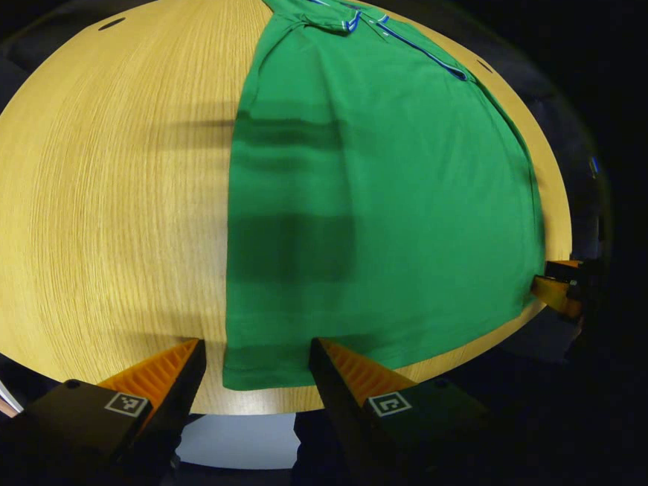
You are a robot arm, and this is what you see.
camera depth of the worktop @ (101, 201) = 10.2 cm.
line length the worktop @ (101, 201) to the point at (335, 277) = 16.3 cm.
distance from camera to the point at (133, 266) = 11.0 cm.
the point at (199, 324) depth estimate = 12.4 cm.
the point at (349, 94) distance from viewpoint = 14.7 cm.
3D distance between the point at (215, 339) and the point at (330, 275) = 8.5 cm.
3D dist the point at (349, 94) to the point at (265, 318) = 18.6 cm.
